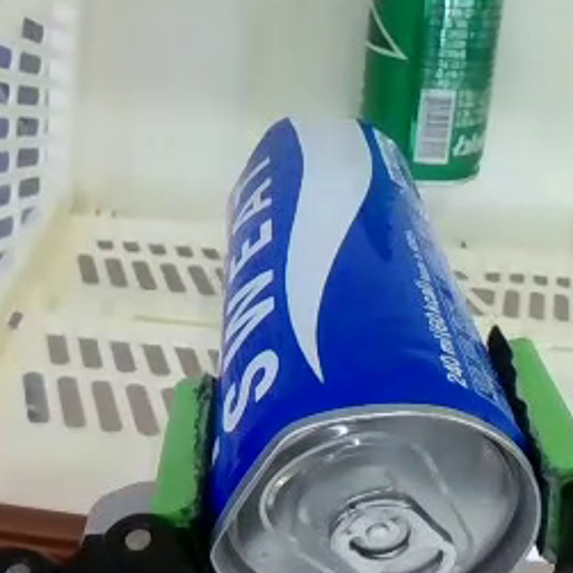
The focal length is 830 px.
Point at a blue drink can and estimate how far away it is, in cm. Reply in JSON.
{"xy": [373, 480], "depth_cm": 11.6}
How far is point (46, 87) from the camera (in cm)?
31.1
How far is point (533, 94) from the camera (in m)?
0.363
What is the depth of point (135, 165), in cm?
36.6
